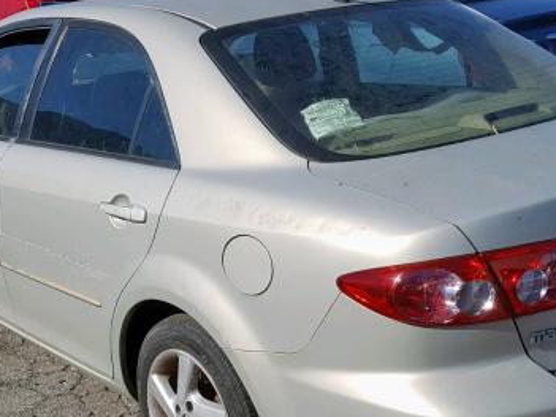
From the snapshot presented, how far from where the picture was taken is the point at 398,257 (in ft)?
8.65

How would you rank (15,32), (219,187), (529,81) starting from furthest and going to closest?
(15,32), (529,81), (219,187)

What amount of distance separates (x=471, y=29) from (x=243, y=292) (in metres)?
1.58

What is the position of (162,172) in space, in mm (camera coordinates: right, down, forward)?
(-358, -113, 3371)

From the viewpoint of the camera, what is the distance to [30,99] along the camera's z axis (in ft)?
13.6

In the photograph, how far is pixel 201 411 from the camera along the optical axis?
3250 mm

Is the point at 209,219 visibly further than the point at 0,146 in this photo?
No

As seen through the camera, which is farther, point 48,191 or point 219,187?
point 48,191

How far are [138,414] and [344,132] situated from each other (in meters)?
1.60

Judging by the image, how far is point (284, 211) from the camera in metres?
2.90

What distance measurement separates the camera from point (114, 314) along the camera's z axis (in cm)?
354

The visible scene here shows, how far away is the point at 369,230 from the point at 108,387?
5.70 feet

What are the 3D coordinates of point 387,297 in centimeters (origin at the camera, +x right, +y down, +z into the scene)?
(27, 22, 265)

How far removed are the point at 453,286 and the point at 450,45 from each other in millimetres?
1461

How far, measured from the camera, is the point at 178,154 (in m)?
3.34

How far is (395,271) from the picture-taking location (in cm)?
264

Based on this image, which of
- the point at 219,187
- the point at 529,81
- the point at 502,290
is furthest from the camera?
the point at 529,81

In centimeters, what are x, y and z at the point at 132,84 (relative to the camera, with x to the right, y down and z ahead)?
(-49, -42, 368)

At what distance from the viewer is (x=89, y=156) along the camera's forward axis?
3.73 metres

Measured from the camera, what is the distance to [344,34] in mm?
3690

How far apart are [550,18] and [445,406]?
4.89 m

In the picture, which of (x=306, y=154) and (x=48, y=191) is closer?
(x=306, y=154)

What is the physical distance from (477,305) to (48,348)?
2.02m
